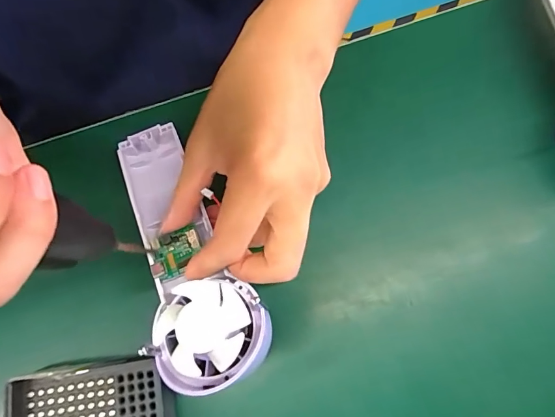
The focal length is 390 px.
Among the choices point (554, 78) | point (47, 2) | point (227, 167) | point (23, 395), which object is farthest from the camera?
point (554, 78)

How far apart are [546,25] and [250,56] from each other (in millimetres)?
240

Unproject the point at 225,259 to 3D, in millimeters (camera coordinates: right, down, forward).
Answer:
(-27, 27, 201)

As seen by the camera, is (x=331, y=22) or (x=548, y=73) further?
(x=548, y=73)

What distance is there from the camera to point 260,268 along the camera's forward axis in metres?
0.21

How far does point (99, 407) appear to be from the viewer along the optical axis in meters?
0.23

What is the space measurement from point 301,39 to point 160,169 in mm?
131

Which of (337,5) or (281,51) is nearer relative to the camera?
(281,51)

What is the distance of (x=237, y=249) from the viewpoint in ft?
0.65

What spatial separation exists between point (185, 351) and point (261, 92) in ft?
0.45

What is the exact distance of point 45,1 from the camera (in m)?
0.26

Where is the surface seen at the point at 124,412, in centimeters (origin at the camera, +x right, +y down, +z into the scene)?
(-8.9, 11.9, 22.5)

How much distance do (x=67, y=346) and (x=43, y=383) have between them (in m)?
0.05

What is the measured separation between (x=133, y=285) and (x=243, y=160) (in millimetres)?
182

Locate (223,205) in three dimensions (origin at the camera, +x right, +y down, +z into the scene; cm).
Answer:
(-2.7, -0.1, 19.0)

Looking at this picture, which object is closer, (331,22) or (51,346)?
(331,22)

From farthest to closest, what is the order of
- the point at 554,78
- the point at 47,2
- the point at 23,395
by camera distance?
the point at 554,78
the point at 47,2
the point at 23,395

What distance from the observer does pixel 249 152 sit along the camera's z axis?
0.18 m

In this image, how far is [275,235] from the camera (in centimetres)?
19.8

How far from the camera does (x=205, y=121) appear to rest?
0.21 meters

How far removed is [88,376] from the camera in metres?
0.23

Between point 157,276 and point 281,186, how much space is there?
0.10 m

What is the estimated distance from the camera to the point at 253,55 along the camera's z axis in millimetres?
210
